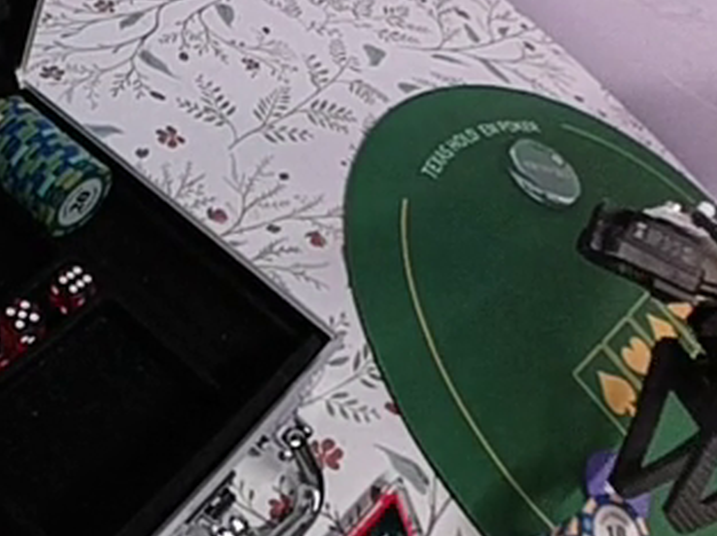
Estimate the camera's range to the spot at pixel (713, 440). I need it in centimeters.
28.7 centimeters.
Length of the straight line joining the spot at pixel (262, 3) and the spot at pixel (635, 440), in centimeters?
40.6 centimeters.
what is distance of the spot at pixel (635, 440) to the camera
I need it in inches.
13.9 inches.
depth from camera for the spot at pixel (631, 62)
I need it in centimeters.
78.5 centimeters.
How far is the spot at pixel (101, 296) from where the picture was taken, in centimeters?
31.3 centimeters.
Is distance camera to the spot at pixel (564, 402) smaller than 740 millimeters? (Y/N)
Y.
